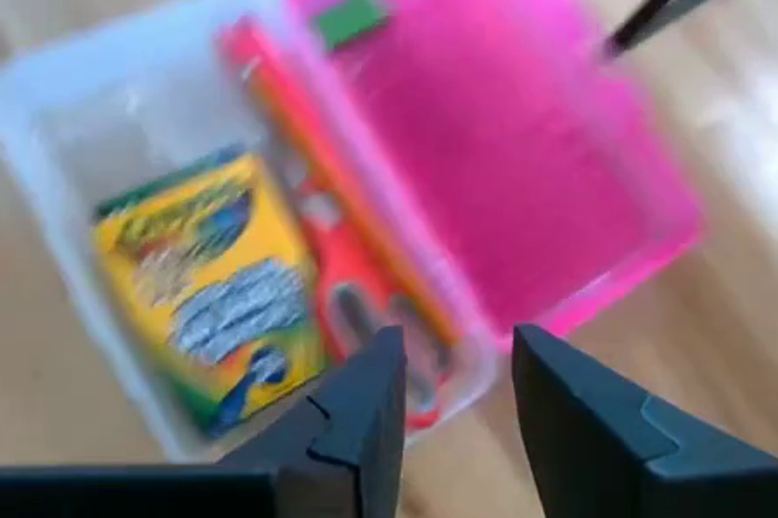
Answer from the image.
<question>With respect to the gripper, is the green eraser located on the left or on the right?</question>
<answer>left</answer>
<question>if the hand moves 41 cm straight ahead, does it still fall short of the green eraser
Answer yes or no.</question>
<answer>no</answer>
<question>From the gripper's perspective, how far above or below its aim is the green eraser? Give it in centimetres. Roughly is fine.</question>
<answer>7 cm up</answer>
